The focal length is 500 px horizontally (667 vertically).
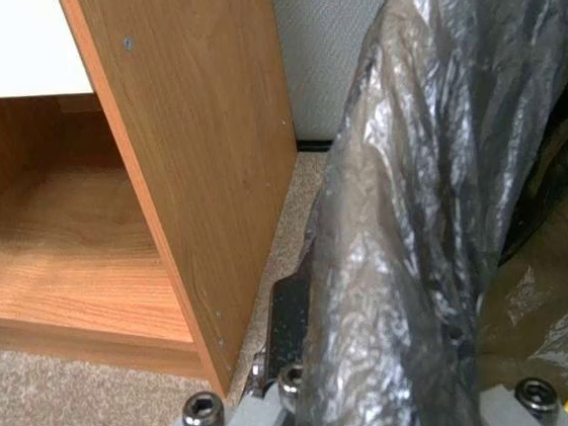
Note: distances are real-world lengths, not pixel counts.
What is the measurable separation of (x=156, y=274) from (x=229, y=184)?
0.106 metres

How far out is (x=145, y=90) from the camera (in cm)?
34.6

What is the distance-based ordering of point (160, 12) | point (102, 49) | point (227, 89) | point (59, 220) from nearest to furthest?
point (102, 49) < point (160, 12) < point (227, 89) < point (59, 220)

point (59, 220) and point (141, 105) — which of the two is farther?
point (59, 220)

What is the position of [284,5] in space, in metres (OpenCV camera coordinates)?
(0.000, -0.161, 0.519)

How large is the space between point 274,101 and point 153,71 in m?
0.228

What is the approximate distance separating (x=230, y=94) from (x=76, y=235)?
0.230 meters

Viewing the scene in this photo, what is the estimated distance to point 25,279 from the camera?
1.755 feet

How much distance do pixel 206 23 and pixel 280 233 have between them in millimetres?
231

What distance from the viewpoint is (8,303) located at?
1.709 feet

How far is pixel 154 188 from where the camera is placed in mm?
359

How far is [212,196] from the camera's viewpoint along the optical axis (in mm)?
441

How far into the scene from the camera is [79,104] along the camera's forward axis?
2.349 feet

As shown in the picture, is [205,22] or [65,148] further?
[65,148]

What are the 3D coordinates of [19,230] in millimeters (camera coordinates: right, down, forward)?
(-306, 15, 584)

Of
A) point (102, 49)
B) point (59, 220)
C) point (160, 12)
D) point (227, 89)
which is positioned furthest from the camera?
point (59, 220)

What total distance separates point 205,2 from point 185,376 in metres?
0.270

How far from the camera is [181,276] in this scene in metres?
0.400

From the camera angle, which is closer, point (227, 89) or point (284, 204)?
point (227, 89)

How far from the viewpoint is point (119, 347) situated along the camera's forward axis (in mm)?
509

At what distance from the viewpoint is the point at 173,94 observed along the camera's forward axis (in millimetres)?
379

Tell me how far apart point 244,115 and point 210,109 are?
0.222 feet

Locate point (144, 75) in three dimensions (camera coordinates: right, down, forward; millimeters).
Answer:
(-95, -70, 343)
